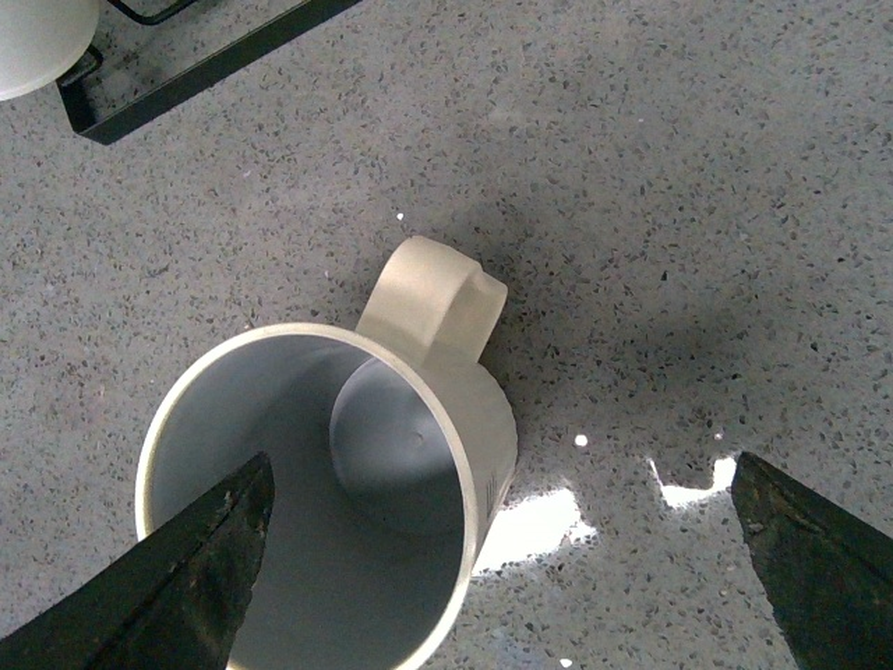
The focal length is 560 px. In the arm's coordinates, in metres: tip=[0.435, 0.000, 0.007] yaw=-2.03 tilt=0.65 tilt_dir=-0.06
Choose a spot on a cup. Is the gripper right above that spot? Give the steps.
Cup: pixel (380, 419)
Where the gripper would land: (547, 423)
Error right in the picture ≈ -0.064 m
Error up in the picture ≈ -0.002 m
Picture right, in the arm's axes = (cos(yaw), sin(yaw)) = (cos(-2.03), sin(-2.03)) = (-0.443, -0.896)
Picture up, in the arm's axes = (-sin(yaw), cos(yaw)) = (0.896, -0.443)
Move = error right * picture right + error up * picture up = -0.064 * (-0.443, -0.896) + (-0.002) * (0.896, -0.443) = (0.027, 0.058) m
Goal = tip + move = (0.435, 0.000) + (0.027, 0.058) = (0.462, 0.058) m
Distance to move = sqrt(0.027^2 + 0.058^2) = 0.064 m
Lined up (within 0.02 m)? 0.064 >= 0.02, so no
